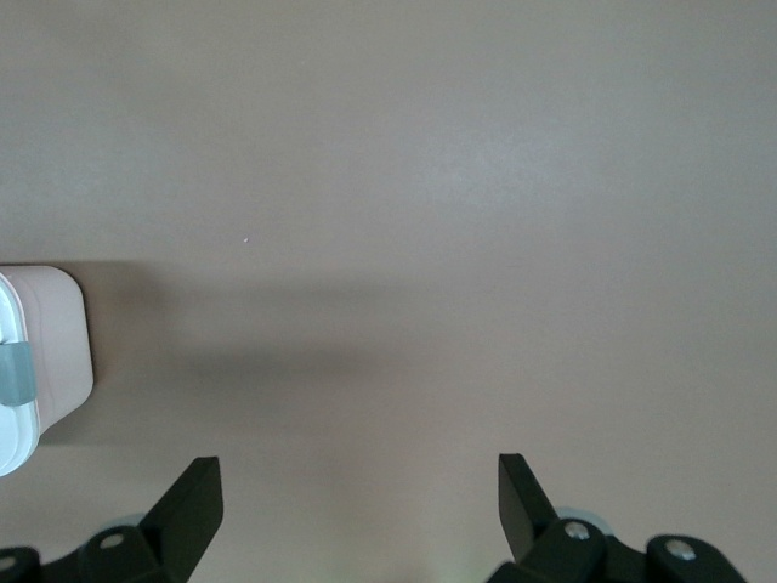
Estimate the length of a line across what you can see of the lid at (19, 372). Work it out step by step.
True size ≈ 17.9 cm
Endpoints: (19, 300), (19, 465)
Apparent size = 465 − 300 = 165 px
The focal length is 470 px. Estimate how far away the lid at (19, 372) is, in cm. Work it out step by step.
Distance from the camera = focal length × true size / apparent size = 470 × 17.9 / 165 = 51.0 cm
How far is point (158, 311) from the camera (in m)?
0.615
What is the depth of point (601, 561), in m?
0.098
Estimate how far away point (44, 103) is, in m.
0.576
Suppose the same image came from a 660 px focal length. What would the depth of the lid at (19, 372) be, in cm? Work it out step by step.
Distance from the camera = focal length × true size / apparent size = 660 × 17.9 / 165 = 71.6 cm
